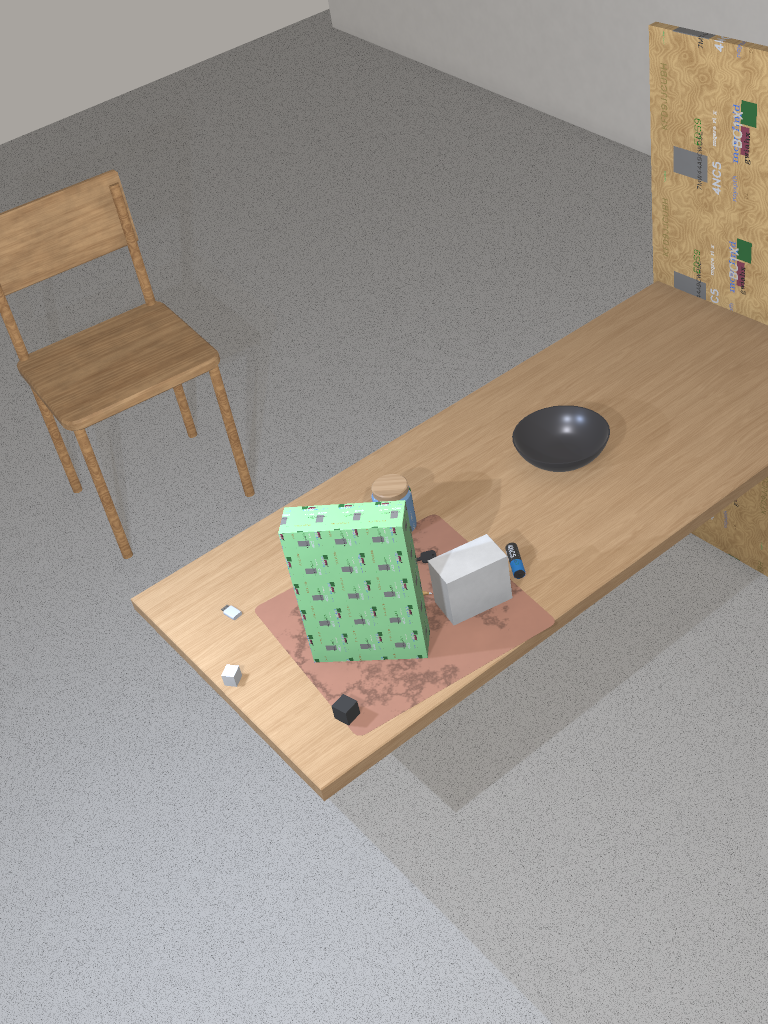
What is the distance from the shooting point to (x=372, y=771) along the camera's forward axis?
2.655 meters

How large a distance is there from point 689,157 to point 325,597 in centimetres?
122.1

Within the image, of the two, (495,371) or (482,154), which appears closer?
(495,371)

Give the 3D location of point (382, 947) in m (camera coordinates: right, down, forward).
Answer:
(-0.003, 0.822, 2.333)

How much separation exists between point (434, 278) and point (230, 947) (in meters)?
2.514

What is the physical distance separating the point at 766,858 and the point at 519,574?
2.656ft

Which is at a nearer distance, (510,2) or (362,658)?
(362,658)

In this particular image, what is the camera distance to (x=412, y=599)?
1.866 metres

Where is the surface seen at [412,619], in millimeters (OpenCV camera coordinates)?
(44, 165, 1894)

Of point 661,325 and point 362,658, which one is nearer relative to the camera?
point 362,658

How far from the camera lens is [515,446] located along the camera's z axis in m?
2.242

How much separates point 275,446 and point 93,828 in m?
1.339

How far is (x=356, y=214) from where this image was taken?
4693mm

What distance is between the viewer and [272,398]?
382.0 cm

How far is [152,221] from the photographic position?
492.6cm

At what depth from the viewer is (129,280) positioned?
456.9cm

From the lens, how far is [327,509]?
182.7cm
